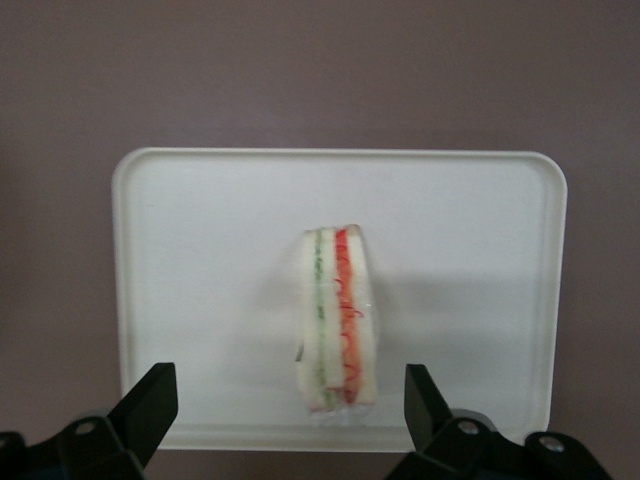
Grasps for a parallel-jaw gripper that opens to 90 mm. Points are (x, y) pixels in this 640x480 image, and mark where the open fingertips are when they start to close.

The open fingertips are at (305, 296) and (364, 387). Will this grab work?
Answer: No

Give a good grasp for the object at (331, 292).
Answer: [[286, 318], [383, 313]]

